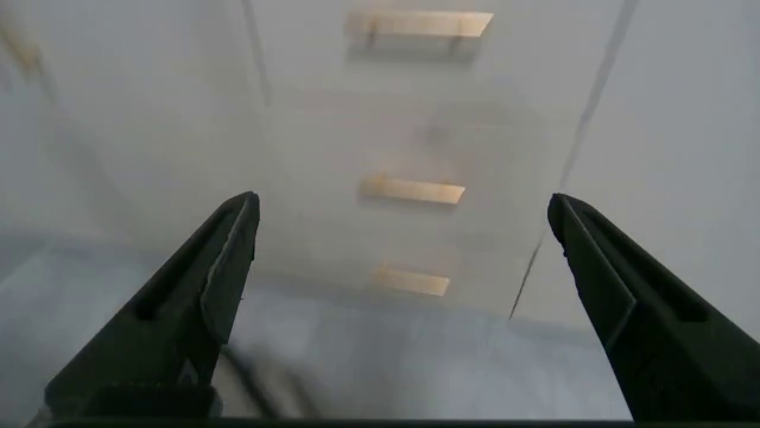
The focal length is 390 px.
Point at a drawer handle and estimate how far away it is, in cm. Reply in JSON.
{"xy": [381, 186], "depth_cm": 56.4}
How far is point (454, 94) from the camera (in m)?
0.445
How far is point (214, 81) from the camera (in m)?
0.514
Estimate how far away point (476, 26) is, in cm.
38.7
